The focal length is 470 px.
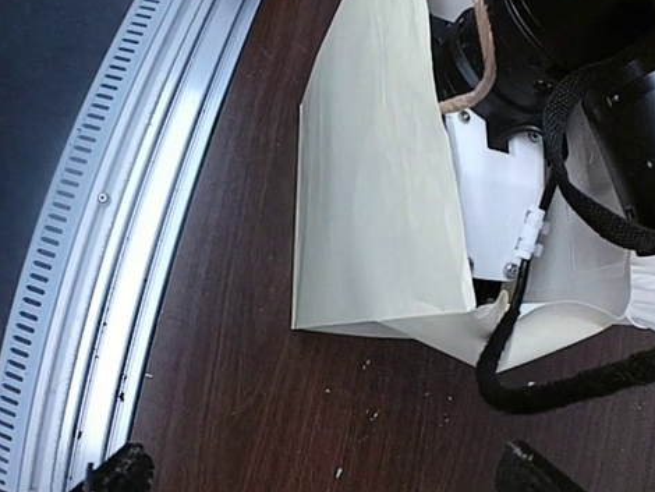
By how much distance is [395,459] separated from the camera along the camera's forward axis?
1.316 ft

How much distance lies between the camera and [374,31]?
0.701ft

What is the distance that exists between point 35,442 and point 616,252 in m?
0.433

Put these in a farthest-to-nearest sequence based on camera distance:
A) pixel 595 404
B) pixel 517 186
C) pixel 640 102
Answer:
pixel 595 404
pixel 517 186
pixel 640 102

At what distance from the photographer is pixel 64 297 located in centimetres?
35.7

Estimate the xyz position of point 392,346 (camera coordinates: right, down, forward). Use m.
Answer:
(0.059, 0.091, 0.420)

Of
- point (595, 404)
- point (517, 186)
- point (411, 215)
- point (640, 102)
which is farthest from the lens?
point (595, 404)

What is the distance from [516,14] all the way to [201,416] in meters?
0.360

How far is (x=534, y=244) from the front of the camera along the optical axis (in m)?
0.196

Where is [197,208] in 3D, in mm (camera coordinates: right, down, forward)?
(-113, -32, 400)

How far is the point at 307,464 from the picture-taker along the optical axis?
0.382 m

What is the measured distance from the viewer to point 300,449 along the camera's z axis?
383mm

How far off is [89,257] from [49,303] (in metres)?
0.054

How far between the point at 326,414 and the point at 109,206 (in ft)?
0.855

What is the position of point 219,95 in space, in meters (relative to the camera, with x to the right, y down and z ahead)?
(-0.102, -0.141, 0.423)

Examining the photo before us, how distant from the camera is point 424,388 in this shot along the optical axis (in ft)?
1.377

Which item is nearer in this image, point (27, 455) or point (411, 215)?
point (411, 215)

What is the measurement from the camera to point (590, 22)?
5.13 inches

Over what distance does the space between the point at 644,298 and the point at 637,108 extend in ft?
1.011

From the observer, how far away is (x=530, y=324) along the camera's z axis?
19.0cm

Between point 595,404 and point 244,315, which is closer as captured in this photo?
point 244,315

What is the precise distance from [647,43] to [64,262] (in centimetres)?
41.4
